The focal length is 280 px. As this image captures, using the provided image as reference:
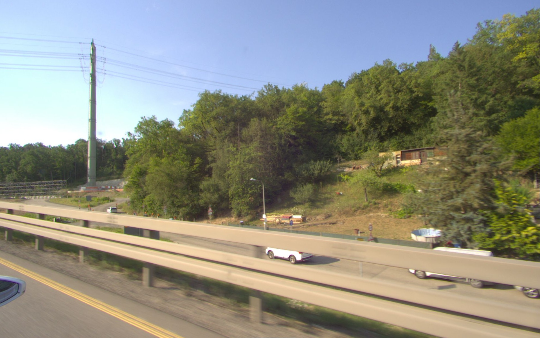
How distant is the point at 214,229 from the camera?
40810 millimetres

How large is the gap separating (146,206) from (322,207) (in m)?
38.6

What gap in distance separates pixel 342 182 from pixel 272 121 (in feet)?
71.6

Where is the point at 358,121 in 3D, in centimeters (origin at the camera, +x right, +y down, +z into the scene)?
(1833, -1052, 5721)

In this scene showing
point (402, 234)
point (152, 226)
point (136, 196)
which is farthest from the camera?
point (136, 196)

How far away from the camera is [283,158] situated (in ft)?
167

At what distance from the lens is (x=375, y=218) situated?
3619cm

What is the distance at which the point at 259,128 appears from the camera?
4980 centimetres

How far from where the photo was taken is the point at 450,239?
19.5 m

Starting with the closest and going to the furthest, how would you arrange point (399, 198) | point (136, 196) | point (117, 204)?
point (399, 198) < point (136, 196) < point (117, 204)

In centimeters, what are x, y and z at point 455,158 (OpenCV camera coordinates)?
(1358, -113, 2024)

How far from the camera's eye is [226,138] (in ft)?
186

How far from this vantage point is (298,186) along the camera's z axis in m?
52.5

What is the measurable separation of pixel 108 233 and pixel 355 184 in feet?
118

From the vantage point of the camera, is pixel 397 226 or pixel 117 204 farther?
pixel 117 204

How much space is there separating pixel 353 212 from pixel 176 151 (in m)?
46.4

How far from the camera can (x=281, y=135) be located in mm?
53192

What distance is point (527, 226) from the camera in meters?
17.3

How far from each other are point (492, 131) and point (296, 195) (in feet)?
93.9

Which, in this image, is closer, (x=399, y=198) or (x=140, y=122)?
(x=399, y=198)

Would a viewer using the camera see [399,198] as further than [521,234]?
Yes

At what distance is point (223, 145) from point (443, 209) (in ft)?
149

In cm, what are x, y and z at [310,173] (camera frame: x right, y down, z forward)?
(704, -10, 4843)
